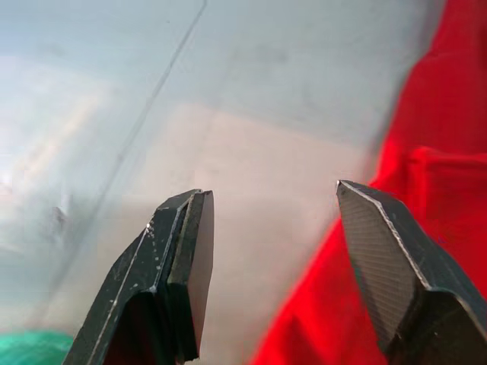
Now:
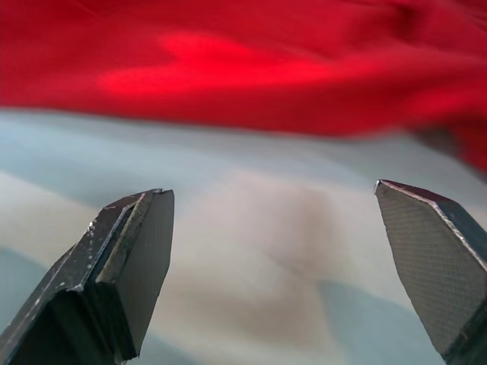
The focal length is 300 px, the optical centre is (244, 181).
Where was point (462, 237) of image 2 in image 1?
on the gripper
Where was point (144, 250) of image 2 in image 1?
on the gripper
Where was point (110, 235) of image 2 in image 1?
on the gripper
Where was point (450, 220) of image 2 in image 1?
on the gripper
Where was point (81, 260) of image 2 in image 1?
on the gripper
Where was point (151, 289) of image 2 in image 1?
on the gripper
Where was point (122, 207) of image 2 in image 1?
on the gripper
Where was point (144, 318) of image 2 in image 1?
on the gripper
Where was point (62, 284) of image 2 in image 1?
on the gripper
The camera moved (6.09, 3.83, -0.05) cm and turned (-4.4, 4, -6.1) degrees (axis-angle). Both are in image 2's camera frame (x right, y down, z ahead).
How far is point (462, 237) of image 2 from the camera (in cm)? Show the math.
In image 1: it moves with the camera, so can't triangulate
Depth by eye ≈ 6.2 cm
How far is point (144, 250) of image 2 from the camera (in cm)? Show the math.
In image 1: it moves with the camera, so can't triangulate
Depth by eye ≈ 6.9 cm
